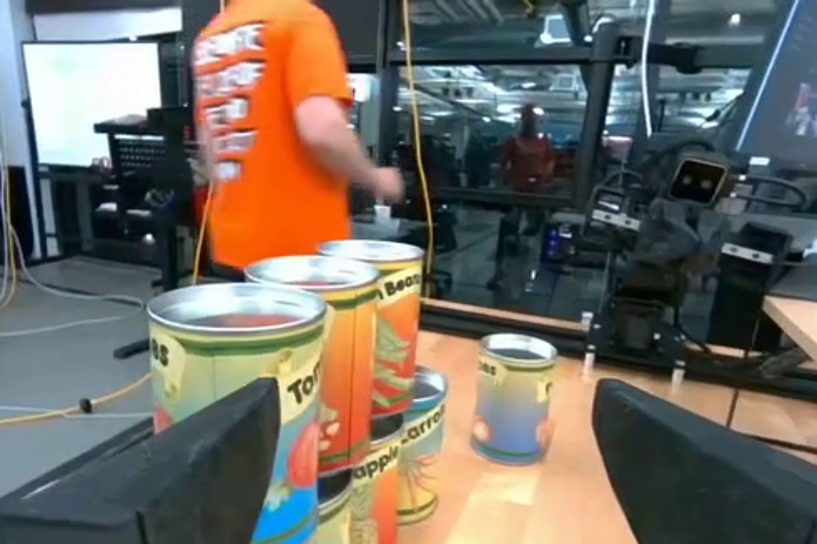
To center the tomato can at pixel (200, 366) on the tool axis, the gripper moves 2.9 in left and 1.1 in down.
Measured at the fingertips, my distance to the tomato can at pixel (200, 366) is 4.1 in.
